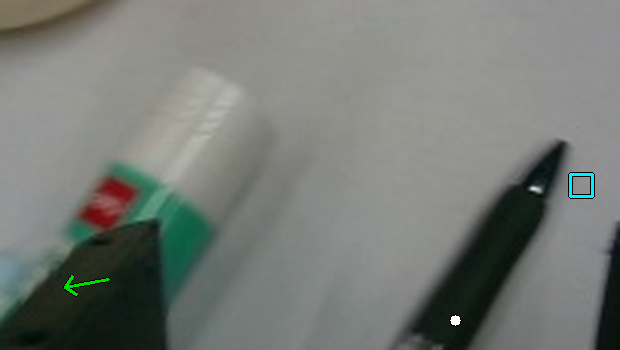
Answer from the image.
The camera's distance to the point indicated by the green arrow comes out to 8 cm.
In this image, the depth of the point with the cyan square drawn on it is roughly 15 cm.
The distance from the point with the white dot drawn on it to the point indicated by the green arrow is 9 cm.
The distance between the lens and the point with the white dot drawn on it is 14 cm.
